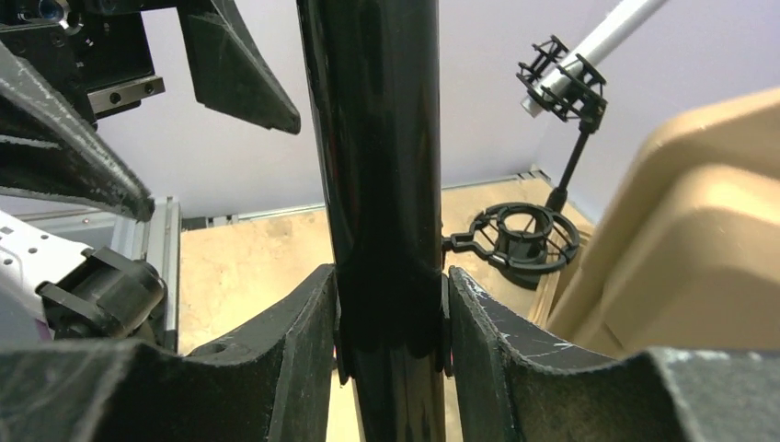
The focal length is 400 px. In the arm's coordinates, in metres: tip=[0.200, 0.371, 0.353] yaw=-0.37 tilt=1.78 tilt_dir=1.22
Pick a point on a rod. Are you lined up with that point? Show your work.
Rod: pixel (369, 37)
Spot straight below the gripper: (392, 297)
Offset right in the image ≈ -0.015 m
Offset up in the image ≈ -0.012 m (measured parallel to the ground, though from here the point appears above the landing spot)
Image right, in the arm's axes = (cos(yaw), sin(yaw)) = (cos(-0.37), sin(-0.37)) = (0.932, -0.362)
Image up, in the arm's axes = (-sin(yaw), cos(yaw)) = (0.362, 0.932)
Move = offset right × image right + offset up × image up = -0.015 × (0.932, -0.362) + (-0.012) × (0.362, 0.932) = (-0.018, -0.006) m
New position = tip + move = (0.200, 0.371) + (-0.018, -0.006) = (0.182, 0.365) m
Distance to move = √((-0.018)² + (-0.006)²) = 0.019 m
Lined up (within 0.02 m)? 0.019 < 0.02, so yes
